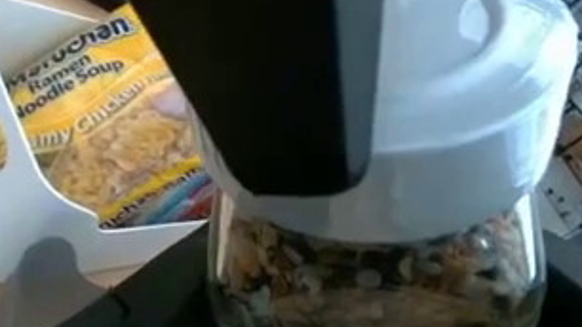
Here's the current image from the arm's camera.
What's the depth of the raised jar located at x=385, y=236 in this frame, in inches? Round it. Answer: 3 in
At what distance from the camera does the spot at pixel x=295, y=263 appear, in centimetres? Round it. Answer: 8 cm
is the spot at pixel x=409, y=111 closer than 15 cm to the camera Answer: Yes
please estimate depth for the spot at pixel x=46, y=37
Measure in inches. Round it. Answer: 15 in
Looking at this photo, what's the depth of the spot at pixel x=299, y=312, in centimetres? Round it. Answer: 8 cm
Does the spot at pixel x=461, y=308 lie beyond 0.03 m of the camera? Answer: Yes
